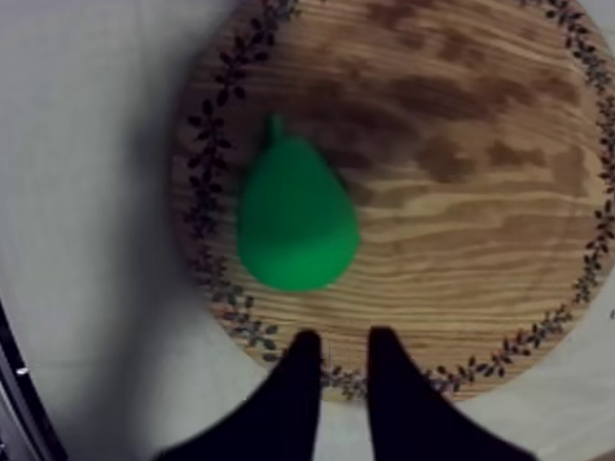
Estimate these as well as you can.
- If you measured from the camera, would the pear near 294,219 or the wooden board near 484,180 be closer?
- Looks like the pear.
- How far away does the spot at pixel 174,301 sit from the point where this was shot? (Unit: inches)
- Looks like 11.6in.
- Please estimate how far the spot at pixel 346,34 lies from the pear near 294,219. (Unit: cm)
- My estimate is 10.9cm.
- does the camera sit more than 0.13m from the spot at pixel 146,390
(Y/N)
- Y
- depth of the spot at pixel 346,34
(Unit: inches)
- 10.3in from the camera.
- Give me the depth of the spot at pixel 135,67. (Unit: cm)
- It's roughly 25.6cm from the lens.
